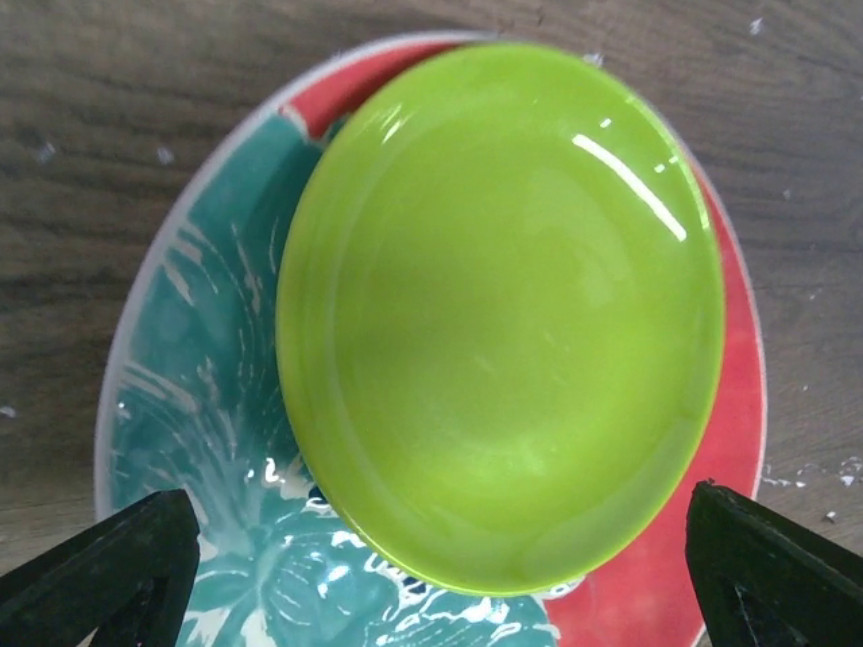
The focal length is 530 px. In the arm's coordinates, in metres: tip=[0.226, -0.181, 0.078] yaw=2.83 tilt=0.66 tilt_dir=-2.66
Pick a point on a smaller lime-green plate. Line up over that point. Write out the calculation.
Smaller lime-green plate: pixel (499, 336)
Going straight down, the gripper lands at: (371, 477)
Gap right in the image ≈ 0.046 m
Gap up in the image ≈ 0.033 m
Image right, in the arm's axes = (cos(yaw), sin(yaw)) = (cos(2.83), sin(2.83)) = (-0.952, 0.307)
Image up, in the arm's axes = (-sin(yaw), cos(yaw)) = (-0.307, -0.952)
Move = gap right × image right + gap up × image up = 0.046 × (-0.952, 0.307) + 0.033 × (-0.307, -0.952) = (-0.054, -0.017) m
Target = tip + move = (0.226, -0.181) + (-0.054, -0.017) = (0.172, -0.198) m
Distance to move = √((-0.054)² + (-0.017)²) = 0.057 m
Lined up already (within 0.02 m)? 0.057 ≥ 0.02, so no
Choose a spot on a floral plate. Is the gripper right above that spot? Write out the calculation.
Floral plate: pixel (193, 418)
Going straight down, the gripper lands at: (371, 477)
Gap right in the image ≈ -0.039 m
Gap up in the image ≈ 0.016 m
Image right, in the arm's axes = (cos(yaw), sin(yaw)) = (cos(2.83), sin(2.83)) = (-0.952, 0.307)
Image up, in the arm's axes = (-sin(yaw), cos(yaw)) = (-0.307, -0.952)
Move = gap right × image right + gap up × image up = -0.039 × (-0.952, 0.307) + 0.016 × (-0.307, -0.952) = (0.032, -0.027) m
Target = tip + move = (0.226, -0.181) + (0.032, -0.027) = (0.258, -0.208) m
Distance to move = √(0.032² + (-0.027)²) = 0.042 m
Lined up (within 0.02 m)? 0.042 ≥ 0.02, so no
